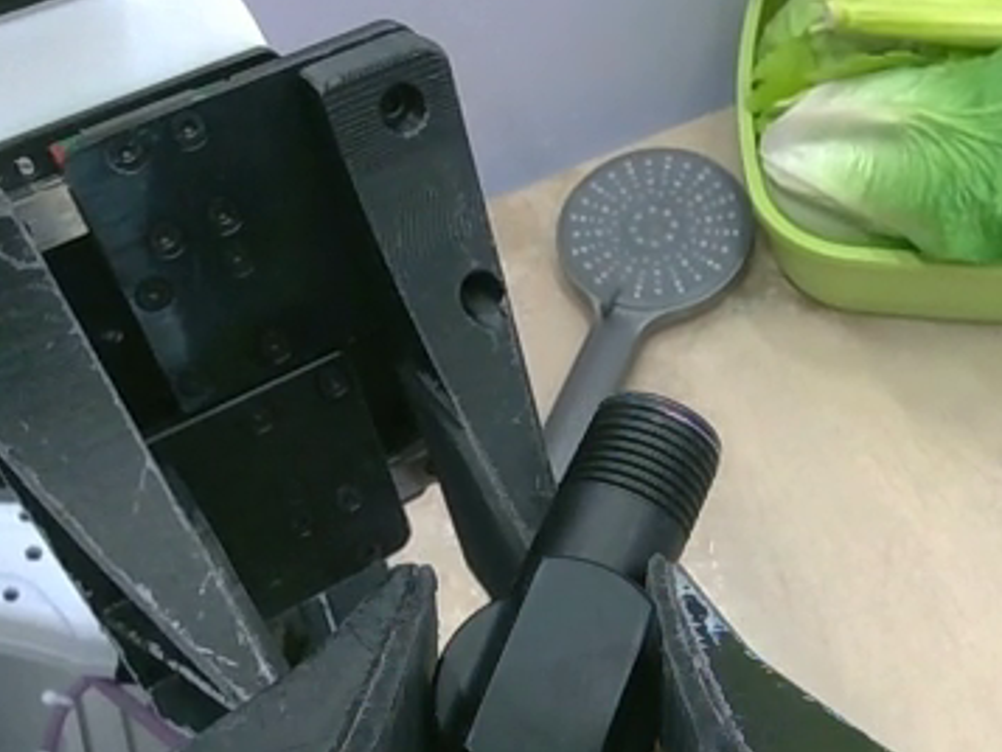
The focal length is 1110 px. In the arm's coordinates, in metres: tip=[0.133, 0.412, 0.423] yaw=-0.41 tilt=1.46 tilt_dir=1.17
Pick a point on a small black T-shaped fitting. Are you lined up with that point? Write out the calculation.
Small black T-shaped fitting: pixel (551, 674)
Spot straight below the gripper: (542, 587)
Offset right in the image ~ 0.004 m
Offset up in the image ~ -0.022 m
Image right, in the arm's axes = (cos(yaw), sin(yaw)) = (cos(-0.41), sin(-0.41)) = (0.917, -0.399)
Image up, in the arm's axes = (-sin(yaw), cos(yaw)) = (0.399, 0.917)
Move = offset right * image right + offset up * image up = 0.004 * (0.917, -0.399) + (-0.022) * (0.399, 0.917) = (-0.005, -0.022) m
Target = tip + move = (0.133, 0.412) + (-0.005, -0.022) = (0.128, 0.390) m
Length of the move = sqrt((-0.005)**2 + (-0.022)**2) = 0.023 m
Lined up (within 0.02 m)? 0.023 >= 0.02, so no
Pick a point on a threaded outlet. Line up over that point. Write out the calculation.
Threaded outlet: pixel (652, 450)
Spot straight below the gripper: (542, 587)
Offset right in the image ~ 0.016 m
Offset up in the image ~ 0.018 m
Image right, in the arm's axes = (cos(yaw), sin(yaw)) = (cos(-0.41), sin(-0.41)) = (0.917, -0.399)
Image up, in the arm's axes = (-sin(yaw), cos(yaw)) = (0.399, 0.917)
Move = offset right * image right + offset up * image up = 0.016 * (0.917, -0.399) + 0.018 * (0.399, 0.917) = (0.022, 0.010) m
Target = tip + move = (0.133, 0.412) + (0.022, 0.010) = (0.155, 0.422) m
Length of the move = sqrt(0.022**2 + 0.010**2) = 0.024 m
Lined up before moving (within 0.02 m)? 0.024 >= 0.02, so no
